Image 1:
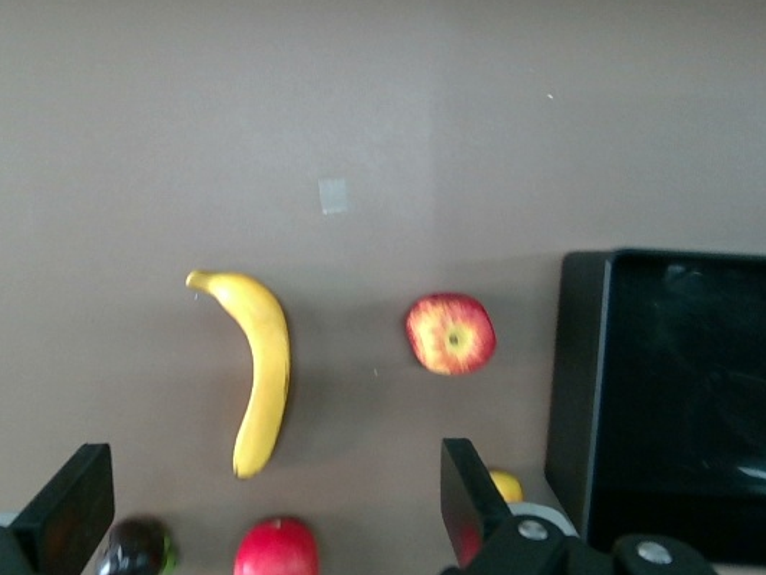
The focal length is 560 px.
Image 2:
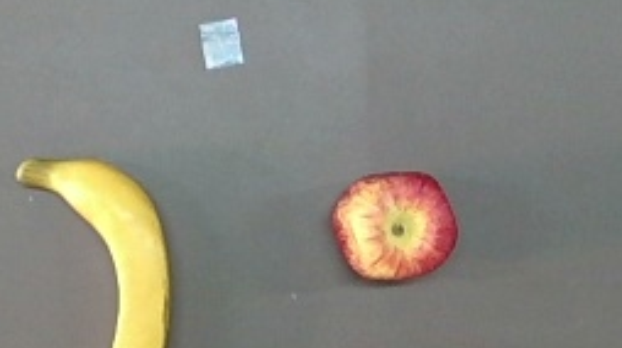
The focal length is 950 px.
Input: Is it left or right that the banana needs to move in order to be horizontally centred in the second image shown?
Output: right
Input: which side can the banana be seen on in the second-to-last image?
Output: left
